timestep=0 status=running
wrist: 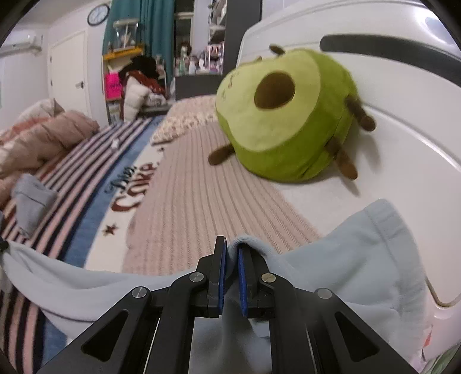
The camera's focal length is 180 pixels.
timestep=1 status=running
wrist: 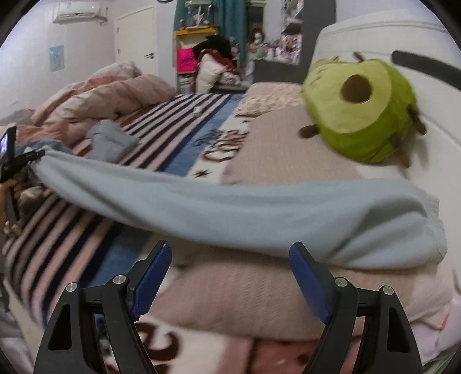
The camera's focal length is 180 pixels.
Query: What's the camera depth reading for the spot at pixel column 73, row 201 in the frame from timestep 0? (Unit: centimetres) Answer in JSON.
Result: {"value_cm": 39.2}
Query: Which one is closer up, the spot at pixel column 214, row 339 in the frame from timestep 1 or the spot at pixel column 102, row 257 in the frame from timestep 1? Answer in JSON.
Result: {"value": "spot at pixel column 214, row 339 in the frame from timestep 1"}
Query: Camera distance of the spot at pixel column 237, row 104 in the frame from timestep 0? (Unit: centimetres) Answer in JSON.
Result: {"value_cm": 35.1}
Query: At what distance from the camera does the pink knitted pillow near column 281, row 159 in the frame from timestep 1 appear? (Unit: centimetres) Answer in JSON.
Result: {"value_cm": 35.1}
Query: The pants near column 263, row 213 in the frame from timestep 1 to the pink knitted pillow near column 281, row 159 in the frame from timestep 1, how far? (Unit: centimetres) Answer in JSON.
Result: {"value_cm": 19.8}
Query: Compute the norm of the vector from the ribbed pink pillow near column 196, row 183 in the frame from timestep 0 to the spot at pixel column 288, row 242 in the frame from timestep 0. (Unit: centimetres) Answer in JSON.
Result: {"value_cm": 19.9}
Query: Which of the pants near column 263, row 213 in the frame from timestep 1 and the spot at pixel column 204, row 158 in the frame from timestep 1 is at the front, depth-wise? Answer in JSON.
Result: {"value": "pants near column 263, row 213 in the frame from timestep 1"}
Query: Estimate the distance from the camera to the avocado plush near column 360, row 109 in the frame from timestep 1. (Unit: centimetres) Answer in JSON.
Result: {"value_cm": 29.0}
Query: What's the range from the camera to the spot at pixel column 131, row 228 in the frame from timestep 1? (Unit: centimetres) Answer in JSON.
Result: {"value_cm": 30.6}
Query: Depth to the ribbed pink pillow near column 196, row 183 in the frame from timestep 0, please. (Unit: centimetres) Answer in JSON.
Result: {"value_cm": 33.1}
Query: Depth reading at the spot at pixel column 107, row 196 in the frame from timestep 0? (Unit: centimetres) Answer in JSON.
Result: {"value_cm": 41.6}
